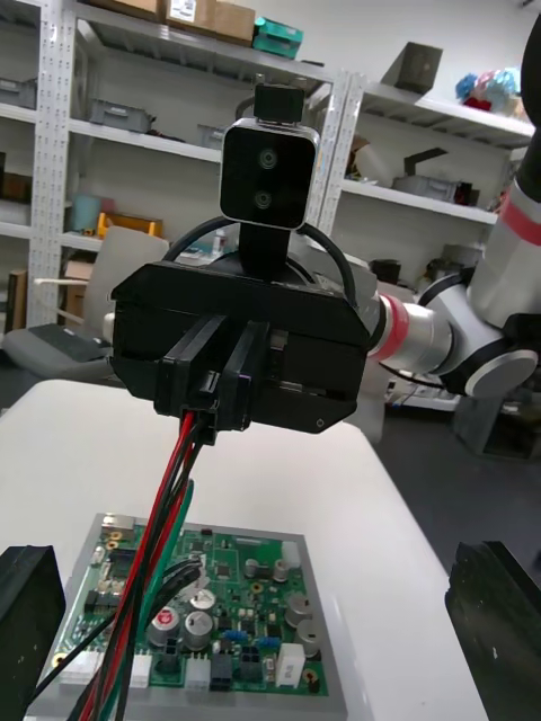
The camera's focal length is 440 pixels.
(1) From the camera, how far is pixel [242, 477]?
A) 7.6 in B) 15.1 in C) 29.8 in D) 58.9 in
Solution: C
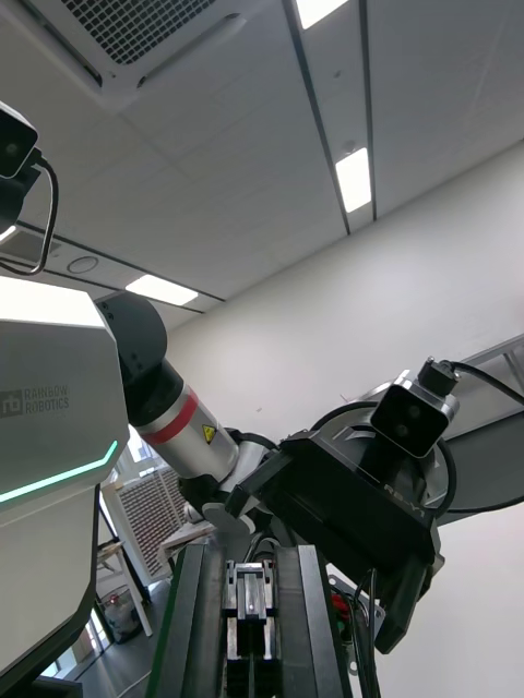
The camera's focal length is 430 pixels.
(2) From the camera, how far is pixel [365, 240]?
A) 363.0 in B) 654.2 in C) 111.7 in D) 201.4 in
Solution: D
